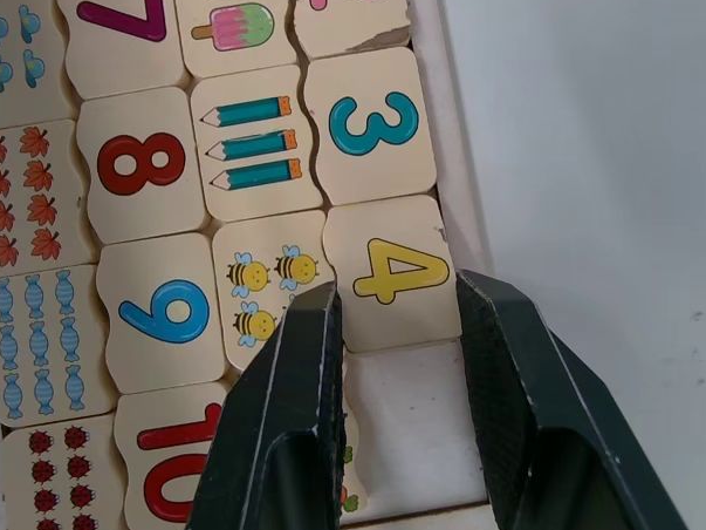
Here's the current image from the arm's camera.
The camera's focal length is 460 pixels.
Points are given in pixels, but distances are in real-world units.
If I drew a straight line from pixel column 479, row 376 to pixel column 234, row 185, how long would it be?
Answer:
0.070 m.
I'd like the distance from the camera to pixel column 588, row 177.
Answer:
0.114 m.
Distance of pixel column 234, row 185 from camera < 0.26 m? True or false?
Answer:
True.
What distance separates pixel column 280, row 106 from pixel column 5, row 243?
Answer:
0.075 m.
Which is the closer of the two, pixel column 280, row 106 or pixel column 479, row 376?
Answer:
Pixel column 479, row 376.
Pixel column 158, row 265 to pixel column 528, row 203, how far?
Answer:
0.091 m.
